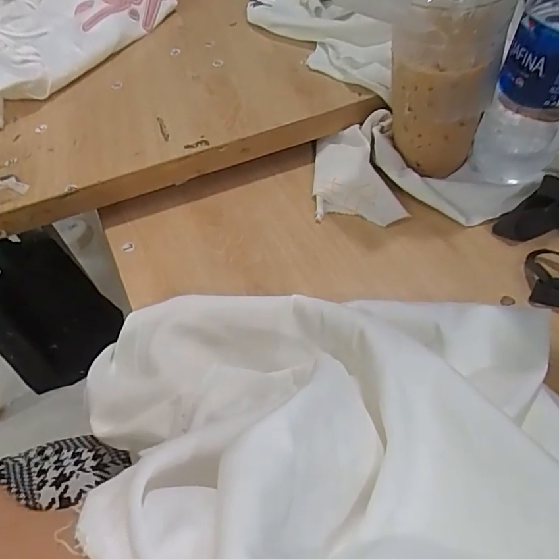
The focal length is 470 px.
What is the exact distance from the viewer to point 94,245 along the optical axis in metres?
0.854

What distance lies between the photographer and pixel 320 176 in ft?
1.372

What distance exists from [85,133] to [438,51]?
1.042 ft

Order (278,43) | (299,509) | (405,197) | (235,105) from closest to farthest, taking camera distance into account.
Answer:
1. (299,509)
2. (405,197)
3. (235,105)
4. (278,43)

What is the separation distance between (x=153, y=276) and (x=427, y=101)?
254 millimetres

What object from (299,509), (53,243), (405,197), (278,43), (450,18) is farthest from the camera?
(53,243)

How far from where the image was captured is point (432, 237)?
14.71 inches

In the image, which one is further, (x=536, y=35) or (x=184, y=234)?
(x=184, y=234)

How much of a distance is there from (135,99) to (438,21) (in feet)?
0.992

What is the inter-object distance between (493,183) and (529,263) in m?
0.081

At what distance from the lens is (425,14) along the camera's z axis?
29.3 centimetres

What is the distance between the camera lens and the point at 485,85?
0.338 metres

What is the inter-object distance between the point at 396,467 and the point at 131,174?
0.317 meters

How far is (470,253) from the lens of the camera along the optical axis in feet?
1.180

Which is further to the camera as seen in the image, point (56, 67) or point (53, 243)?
point (53, 243)

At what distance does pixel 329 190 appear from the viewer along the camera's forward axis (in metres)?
0.408

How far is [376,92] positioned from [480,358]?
0.269 meters

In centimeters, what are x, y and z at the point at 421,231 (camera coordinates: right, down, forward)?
(11.5, -3.9, 37.8)

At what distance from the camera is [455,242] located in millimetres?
367

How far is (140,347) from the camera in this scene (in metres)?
0.323

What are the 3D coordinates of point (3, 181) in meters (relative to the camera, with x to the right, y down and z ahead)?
(-0.242, -0.086, 0.408)

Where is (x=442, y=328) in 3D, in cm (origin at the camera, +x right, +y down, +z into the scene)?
(9.4, 2.8, 26.8)
